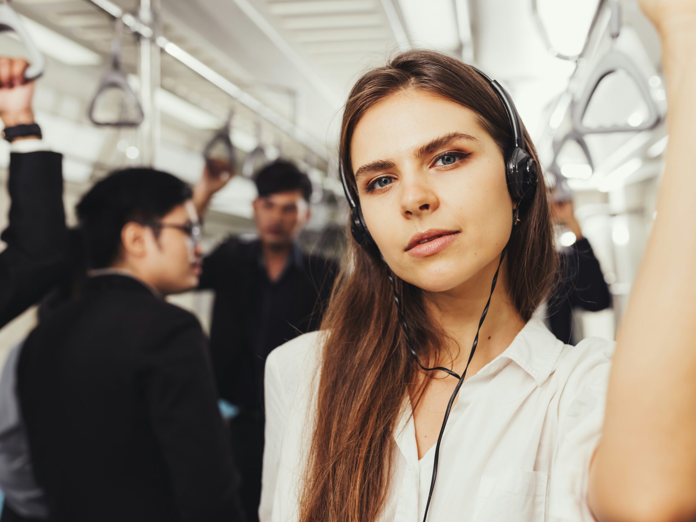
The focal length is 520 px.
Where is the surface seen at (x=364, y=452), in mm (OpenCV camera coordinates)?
(34, 394, 1078)

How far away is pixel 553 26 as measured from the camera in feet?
7.90

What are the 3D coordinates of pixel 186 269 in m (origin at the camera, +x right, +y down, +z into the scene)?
(-0.64, 0.03, 2.12)

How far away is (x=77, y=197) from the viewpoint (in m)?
3.43

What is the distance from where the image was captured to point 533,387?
103 cm

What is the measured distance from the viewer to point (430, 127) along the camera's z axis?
104 cm

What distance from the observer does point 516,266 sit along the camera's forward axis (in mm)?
1246

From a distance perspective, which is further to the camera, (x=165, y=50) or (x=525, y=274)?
(x=165, y=50)

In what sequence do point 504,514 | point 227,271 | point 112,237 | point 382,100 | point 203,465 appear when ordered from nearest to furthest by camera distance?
1. point 504,514
2. point 382,100
3. point 203,465
4. point 112,237
5. point 227,271

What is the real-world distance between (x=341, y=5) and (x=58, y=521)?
2.24 m

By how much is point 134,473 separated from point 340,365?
2.78ft

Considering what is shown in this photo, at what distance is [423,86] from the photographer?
3.62 feet

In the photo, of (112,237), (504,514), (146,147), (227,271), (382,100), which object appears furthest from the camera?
(227,271)

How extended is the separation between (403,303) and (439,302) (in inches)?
4.4

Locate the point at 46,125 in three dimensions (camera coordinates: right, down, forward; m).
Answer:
(-1.72, -0.78, 3.06)

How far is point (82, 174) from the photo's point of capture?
3299 millimetres

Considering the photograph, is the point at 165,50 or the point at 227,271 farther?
the point at 227,271

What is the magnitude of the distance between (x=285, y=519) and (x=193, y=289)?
4.76 ft

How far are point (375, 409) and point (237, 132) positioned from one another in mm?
3912

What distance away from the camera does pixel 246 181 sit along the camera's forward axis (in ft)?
16.9

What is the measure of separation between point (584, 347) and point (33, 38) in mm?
2995

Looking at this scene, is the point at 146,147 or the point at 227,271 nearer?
the point at 146,147

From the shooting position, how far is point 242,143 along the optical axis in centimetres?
492
